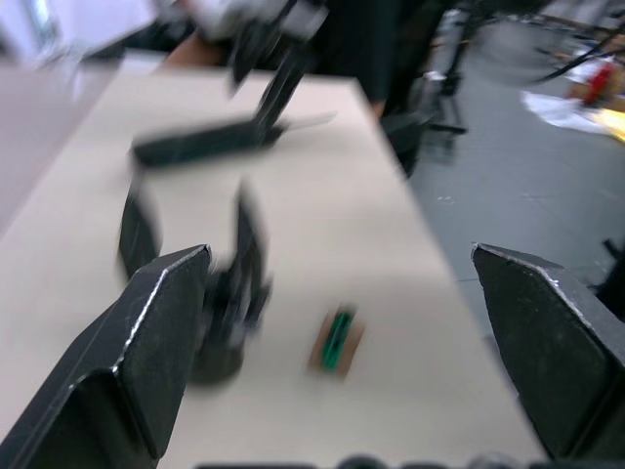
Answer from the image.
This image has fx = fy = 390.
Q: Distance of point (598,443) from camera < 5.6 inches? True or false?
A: True
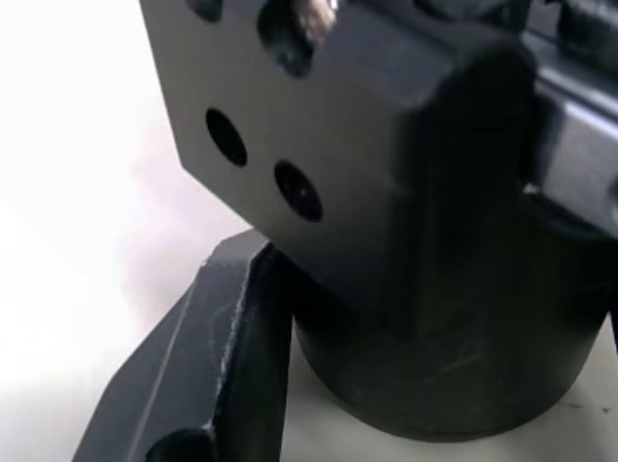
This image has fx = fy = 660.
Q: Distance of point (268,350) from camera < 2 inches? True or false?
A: False
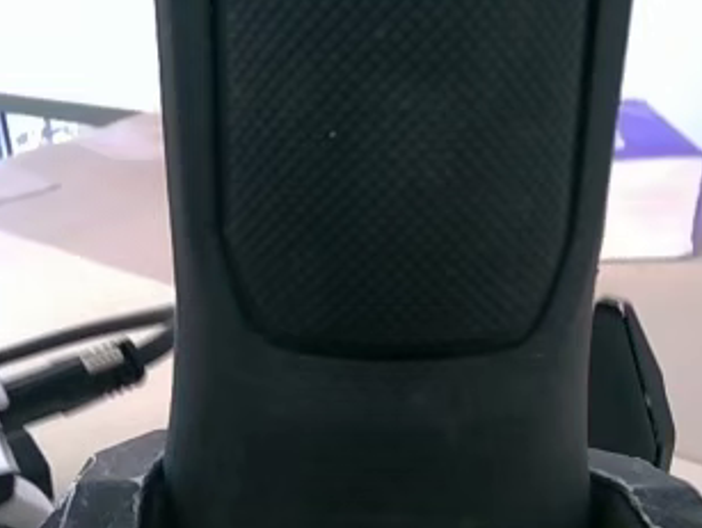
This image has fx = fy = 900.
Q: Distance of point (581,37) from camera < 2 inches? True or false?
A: False
